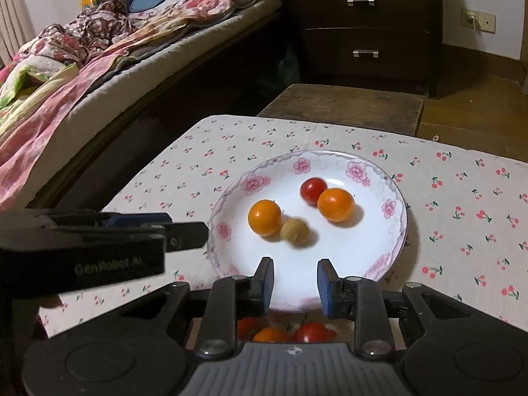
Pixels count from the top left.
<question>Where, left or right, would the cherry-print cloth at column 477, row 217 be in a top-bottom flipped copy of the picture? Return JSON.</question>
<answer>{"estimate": "right"}</answer>
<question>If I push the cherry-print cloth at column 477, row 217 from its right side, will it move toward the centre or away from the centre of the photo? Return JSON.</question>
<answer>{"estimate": "toward the centre"}</answer>
